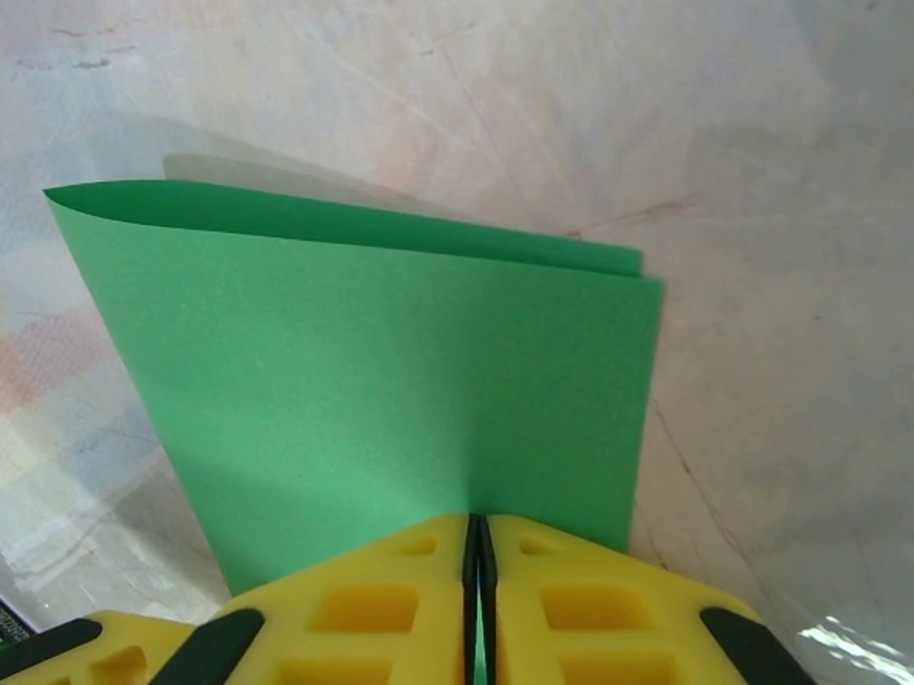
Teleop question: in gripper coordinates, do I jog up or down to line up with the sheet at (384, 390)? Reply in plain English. In the gripper's own frame, pointing straight at the sheet at (384, 390) requires the gripper to move up.
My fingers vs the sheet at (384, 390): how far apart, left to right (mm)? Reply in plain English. Measured sideways from the fingers, the position of the sheet at (384, 390) is 14 millimetres left.
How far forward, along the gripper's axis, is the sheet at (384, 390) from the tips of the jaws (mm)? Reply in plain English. Along the gripper's pointing direction, the sheet at (384, 390) lies ahead of the fingertips by 6 millimetres.
